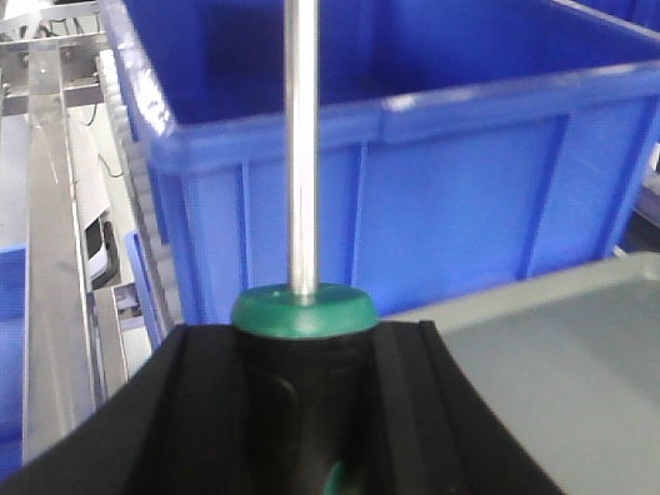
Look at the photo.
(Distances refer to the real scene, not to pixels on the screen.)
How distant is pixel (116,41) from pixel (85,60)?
60.6 centimetres

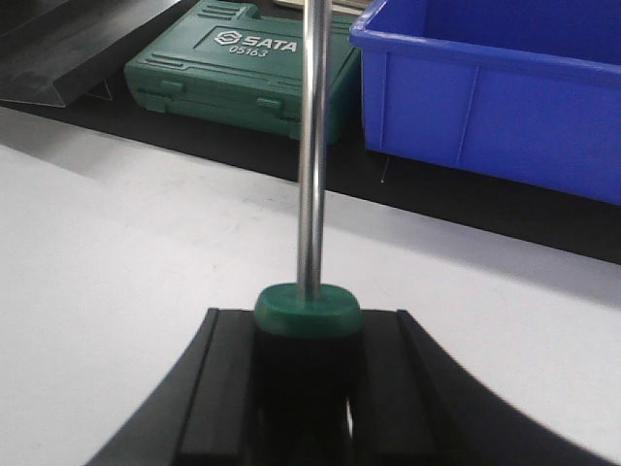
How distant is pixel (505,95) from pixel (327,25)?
47.2 centimetres

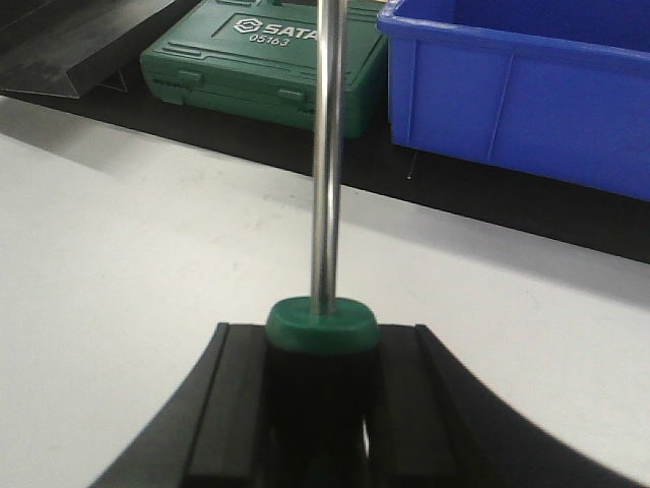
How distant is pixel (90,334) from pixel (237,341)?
49.7 centimetres

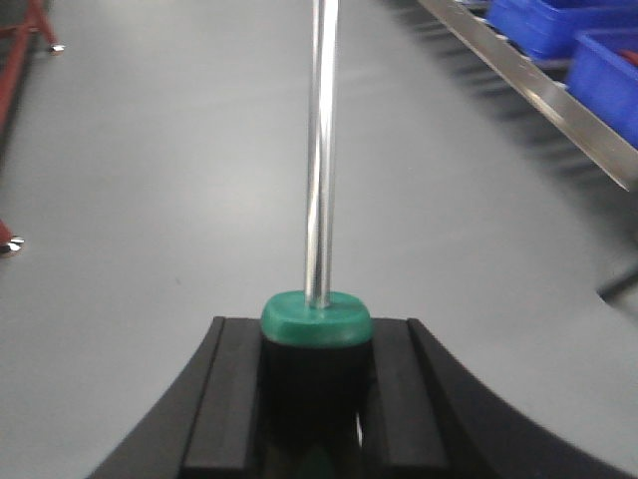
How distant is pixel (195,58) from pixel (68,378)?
156.1 centimetres

